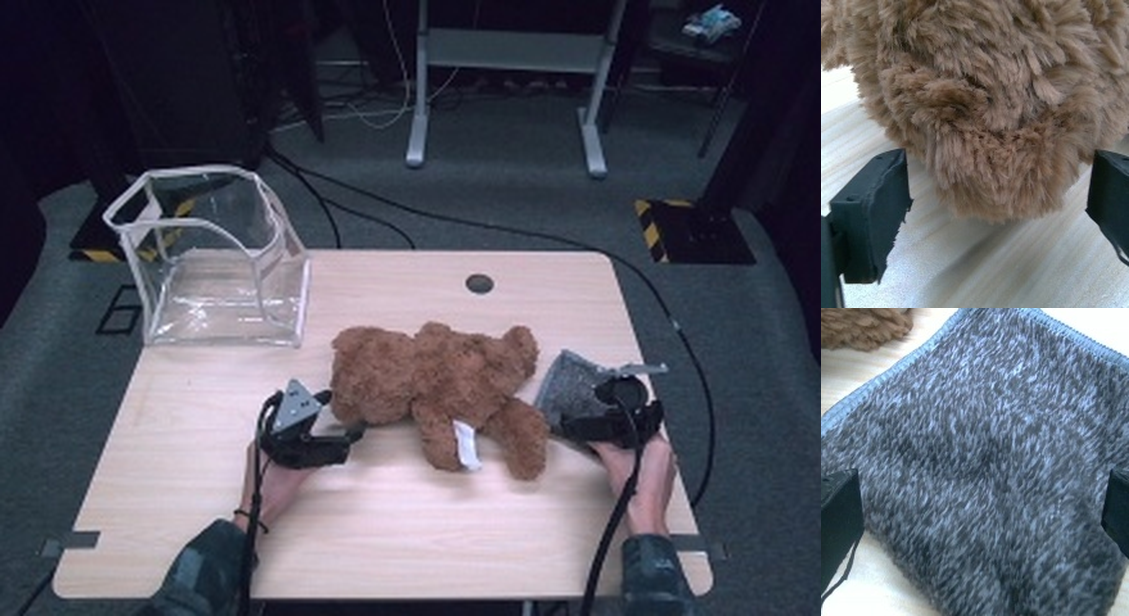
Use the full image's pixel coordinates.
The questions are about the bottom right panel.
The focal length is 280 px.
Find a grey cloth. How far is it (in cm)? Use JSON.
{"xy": [1020, 467], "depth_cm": 11.9}
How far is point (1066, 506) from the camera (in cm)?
11.3
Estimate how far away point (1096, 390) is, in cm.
13.5
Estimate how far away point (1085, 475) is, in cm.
11.6
